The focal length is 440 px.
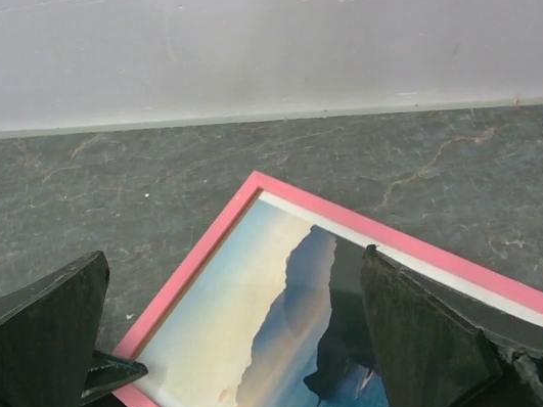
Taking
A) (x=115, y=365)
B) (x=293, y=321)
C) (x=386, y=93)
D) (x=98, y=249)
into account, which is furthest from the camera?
(x=386, y=93)

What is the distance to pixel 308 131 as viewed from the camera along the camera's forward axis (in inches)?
27.72

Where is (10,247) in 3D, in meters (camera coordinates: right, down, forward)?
(-0.426, 0.073, 0.686)

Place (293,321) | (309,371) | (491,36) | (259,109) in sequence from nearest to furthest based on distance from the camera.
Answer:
(309,371) < (293,321) < (491,36) < (259,109)

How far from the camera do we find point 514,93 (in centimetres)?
66.1

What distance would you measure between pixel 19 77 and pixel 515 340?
890 millimetres

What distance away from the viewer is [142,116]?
0.799 metres

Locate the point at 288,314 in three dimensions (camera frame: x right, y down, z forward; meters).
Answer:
(0.020, 0.133, 0.530)

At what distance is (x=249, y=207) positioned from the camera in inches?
24.76

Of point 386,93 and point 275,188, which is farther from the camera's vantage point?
point 386,93

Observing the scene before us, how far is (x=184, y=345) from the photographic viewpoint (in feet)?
1.741

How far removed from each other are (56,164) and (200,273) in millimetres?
397

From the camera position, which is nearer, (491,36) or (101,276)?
(101,276)

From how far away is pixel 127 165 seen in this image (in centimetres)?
74.3

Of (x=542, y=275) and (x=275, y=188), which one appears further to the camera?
(x=275, y=188)

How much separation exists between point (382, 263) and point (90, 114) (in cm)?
81.1

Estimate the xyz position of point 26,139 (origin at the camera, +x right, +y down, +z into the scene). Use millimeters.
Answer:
(-492, -128, 847)

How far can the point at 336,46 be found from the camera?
2.111 feet

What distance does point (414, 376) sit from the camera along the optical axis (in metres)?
0.105

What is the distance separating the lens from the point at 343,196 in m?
0.619

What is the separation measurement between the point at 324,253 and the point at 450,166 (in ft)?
0.695

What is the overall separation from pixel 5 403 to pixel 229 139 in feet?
2.187

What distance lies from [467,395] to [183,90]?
28.61 inches
